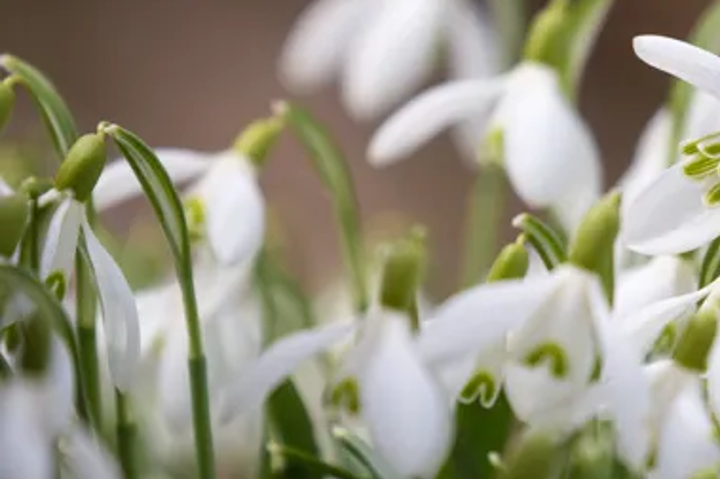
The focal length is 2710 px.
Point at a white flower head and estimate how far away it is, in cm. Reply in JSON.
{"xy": [715, 164], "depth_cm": 33.0}
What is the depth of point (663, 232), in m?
0.33
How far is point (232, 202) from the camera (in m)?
0.37
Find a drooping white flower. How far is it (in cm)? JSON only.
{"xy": [521, 130], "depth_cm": 39.5}
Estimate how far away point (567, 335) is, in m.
0.31
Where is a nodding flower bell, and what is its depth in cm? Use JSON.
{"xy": [99, 259], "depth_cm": 32.6}
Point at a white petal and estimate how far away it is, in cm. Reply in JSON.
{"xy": [403, 403], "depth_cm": 30.9}
